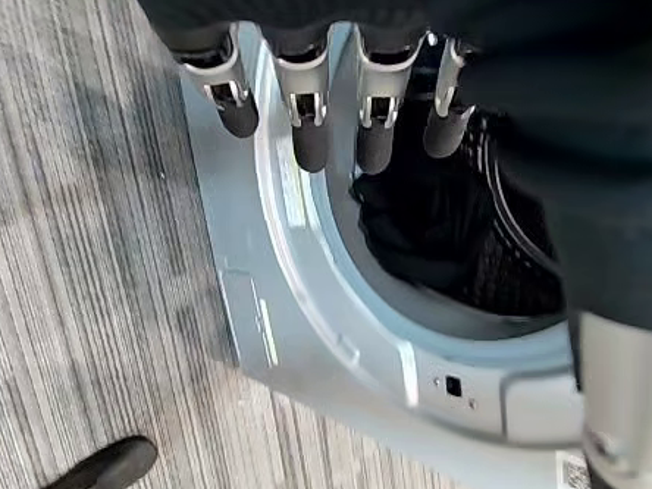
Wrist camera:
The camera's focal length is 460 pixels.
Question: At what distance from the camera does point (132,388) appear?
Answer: About 586 millimetres

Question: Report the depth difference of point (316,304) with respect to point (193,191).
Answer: About -154 millimetres

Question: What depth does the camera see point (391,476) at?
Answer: About 861 millimetres

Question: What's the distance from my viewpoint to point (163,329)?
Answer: About 598 millimetres

